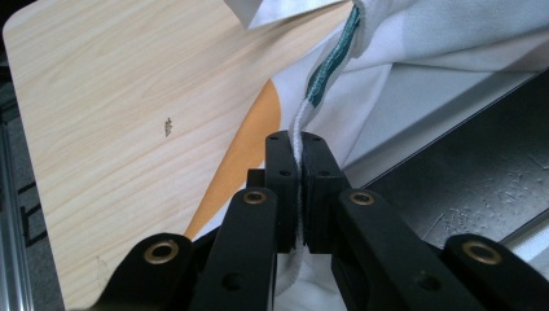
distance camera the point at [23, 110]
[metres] 0.245
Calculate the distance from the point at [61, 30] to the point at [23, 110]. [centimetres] 8.9
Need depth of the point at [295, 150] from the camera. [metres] 0.100
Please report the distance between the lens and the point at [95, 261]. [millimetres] 191
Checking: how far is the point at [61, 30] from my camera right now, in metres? 0.273
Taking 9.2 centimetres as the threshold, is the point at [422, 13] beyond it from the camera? Yes
